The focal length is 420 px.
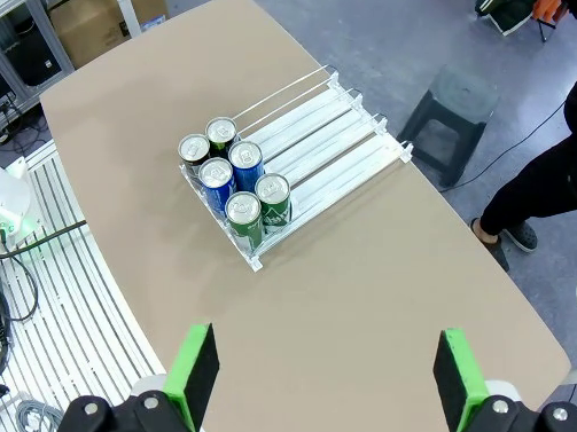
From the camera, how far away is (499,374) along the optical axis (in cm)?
62.4

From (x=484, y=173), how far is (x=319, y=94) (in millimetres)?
1303

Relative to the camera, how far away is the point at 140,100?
0.850 m

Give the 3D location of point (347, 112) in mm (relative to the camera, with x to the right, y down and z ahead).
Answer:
(118, -213, 824)

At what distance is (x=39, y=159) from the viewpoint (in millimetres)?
957

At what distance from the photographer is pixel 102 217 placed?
74.5 cm

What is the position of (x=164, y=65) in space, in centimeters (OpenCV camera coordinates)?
(-29.1, -34.7, 88.8)

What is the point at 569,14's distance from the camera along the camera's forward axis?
2351mm

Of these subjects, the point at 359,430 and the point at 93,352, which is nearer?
the point at 359,430

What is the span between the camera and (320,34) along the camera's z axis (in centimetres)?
210.4

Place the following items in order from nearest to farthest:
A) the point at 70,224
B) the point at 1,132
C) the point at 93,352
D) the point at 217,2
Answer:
the point at 93,352 → the point at 70,224 → the point at 217,2 → the point at 1,132

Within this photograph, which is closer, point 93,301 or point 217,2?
point 93,301

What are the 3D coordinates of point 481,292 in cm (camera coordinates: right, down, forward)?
(34.8, 14.0, 68.2)

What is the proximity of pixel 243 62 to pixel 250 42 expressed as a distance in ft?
0.215

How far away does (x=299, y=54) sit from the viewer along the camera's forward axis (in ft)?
2.935

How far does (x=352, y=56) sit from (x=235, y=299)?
1.736 meters

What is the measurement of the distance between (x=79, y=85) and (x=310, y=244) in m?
0.673

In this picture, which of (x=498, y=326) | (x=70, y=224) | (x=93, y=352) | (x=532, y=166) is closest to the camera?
(x=498, y=326)

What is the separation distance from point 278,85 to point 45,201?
63.6 centimetres

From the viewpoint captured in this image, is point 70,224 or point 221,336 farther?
point 70,224

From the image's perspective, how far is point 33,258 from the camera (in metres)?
0.849

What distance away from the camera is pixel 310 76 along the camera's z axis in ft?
2.850

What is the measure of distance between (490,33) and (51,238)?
253.2 cm
